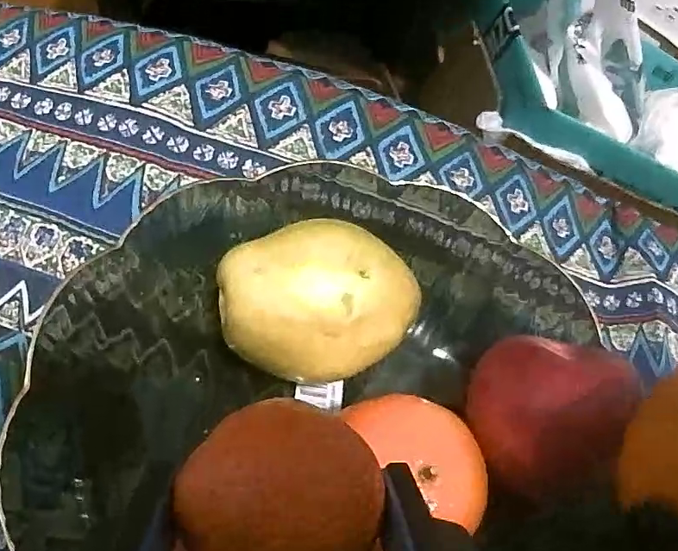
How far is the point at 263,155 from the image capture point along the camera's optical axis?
273 mm

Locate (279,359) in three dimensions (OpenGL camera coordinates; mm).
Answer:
(-21, -30, -187)

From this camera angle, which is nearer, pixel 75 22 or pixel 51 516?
pixel 51 516

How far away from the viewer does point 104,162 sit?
248mm

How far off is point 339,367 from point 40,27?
0.913 ft

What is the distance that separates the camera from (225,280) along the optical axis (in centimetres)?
18.6

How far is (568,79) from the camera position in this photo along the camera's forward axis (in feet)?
1.580

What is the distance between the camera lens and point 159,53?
277 millimetres

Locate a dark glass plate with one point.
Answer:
(72,395)

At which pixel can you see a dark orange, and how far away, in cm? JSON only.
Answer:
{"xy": [279, 498], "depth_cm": 9.3}

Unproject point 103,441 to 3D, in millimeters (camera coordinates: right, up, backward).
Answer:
(-85, -59, -171)

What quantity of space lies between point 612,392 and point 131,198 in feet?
0.748

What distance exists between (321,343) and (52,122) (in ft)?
0.642

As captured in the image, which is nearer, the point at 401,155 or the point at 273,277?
the point at 273,277

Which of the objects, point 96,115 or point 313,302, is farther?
point 96,115

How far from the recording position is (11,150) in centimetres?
23.4

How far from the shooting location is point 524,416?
0.170 meters

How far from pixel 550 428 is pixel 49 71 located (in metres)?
0.309

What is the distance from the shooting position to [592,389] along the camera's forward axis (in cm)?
17.3

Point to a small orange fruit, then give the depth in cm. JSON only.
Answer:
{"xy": [430, 455], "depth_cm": 16.1}

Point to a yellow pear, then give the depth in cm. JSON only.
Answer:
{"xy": [318, 300], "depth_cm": 18.0}
